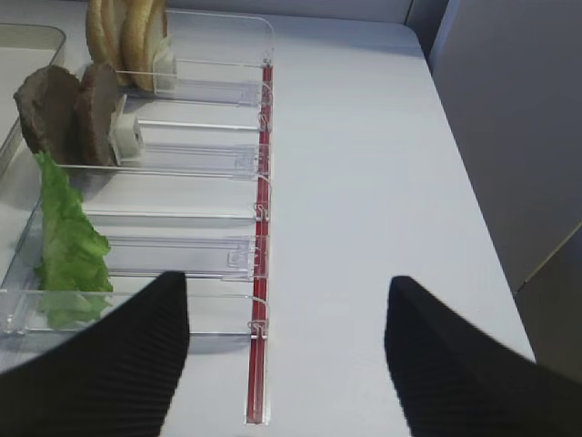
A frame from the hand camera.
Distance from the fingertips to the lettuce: 208mm.
